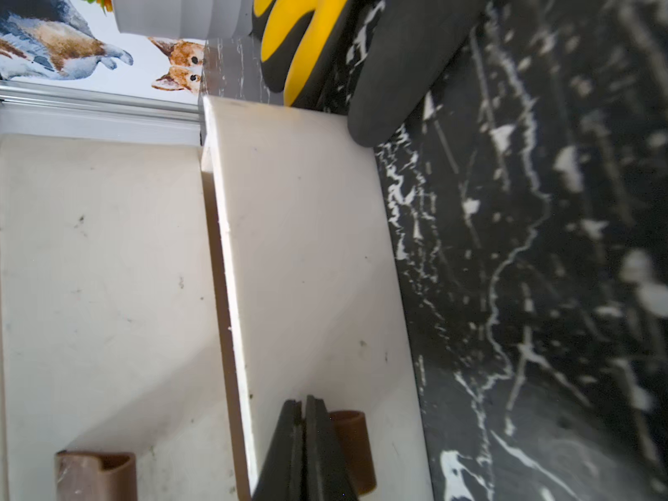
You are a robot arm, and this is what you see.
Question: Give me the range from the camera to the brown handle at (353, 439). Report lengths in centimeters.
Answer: The brown handle at (353, 439) sits about 9.4 centimeters away.

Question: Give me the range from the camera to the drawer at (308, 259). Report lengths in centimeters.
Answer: The drawer at (308, 259) sits about 11.3 centimeters away.

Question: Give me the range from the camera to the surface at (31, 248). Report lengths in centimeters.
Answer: The surface at (31, 248) sits about 9.9 centimeters away.

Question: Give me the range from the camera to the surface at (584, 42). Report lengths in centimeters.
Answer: The surface at (584, 42) sits about 7.7 centimeters away.

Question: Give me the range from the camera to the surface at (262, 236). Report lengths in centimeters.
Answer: The surface at (262, 236) sits about 10.6 centimeters away.

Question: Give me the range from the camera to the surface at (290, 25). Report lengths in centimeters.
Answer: The surface at (290, 25) sits about 15.1 centimeters away.

